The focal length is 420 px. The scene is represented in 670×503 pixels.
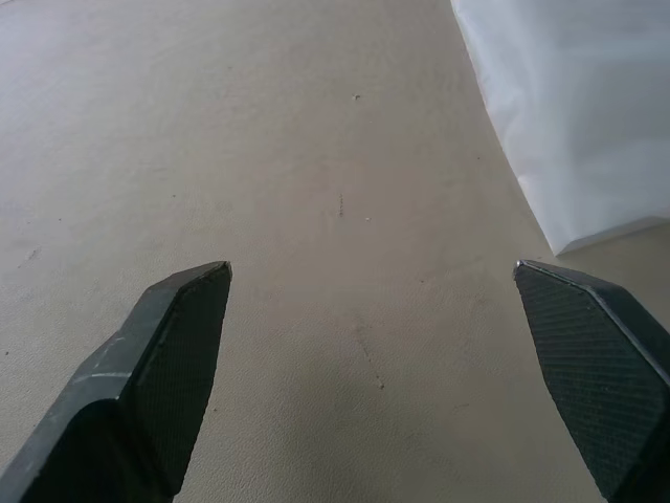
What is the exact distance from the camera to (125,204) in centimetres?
14.4

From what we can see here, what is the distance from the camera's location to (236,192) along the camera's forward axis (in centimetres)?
14.4

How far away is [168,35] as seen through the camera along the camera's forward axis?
190 mm

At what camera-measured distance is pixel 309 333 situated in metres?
0.116

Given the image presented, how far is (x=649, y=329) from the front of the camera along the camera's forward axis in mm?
64

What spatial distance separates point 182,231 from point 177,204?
0.037 ft

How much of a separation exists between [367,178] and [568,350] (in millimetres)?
86

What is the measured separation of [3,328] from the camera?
123 mm

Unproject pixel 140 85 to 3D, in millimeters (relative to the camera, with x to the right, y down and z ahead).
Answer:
(-83, -72, 174)

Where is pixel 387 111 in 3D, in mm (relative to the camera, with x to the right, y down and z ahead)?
(20, -55, 161)

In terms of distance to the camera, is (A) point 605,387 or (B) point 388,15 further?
(B) point 388,15

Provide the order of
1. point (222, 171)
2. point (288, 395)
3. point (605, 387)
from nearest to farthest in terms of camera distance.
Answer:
1. point (605, 387)
2. point (288, 395)
3. point (222, 171)

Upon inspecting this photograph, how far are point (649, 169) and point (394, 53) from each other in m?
0.109

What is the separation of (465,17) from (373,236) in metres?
0.104

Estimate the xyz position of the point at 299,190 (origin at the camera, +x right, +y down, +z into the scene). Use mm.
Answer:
(-12, -22, 143)

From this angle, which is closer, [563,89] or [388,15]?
[563,89]

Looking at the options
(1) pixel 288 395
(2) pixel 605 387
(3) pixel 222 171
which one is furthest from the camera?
(3) pixel 222 171

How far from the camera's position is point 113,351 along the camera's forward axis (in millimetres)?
62

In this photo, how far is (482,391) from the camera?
4.15 inches

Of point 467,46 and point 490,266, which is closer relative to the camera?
point 490,266

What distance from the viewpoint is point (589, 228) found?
113 millimetres

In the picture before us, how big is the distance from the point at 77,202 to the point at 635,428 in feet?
0.548

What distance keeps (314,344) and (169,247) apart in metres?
0.059
